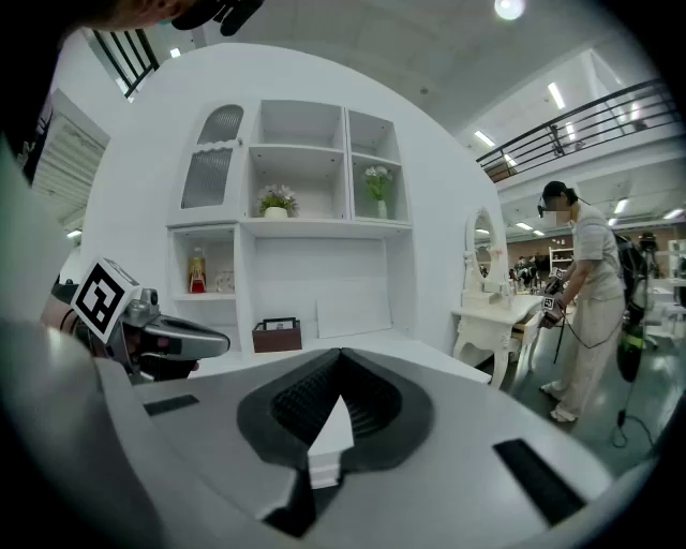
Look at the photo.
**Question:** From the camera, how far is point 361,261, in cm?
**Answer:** 87.5 centimeters

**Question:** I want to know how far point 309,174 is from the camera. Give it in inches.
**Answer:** 29.0 inches

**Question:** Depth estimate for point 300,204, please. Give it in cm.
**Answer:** 77.8 centimeters

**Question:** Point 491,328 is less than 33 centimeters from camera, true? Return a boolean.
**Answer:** False

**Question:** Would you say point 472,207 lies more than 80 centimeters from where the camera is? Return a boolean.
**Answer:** True

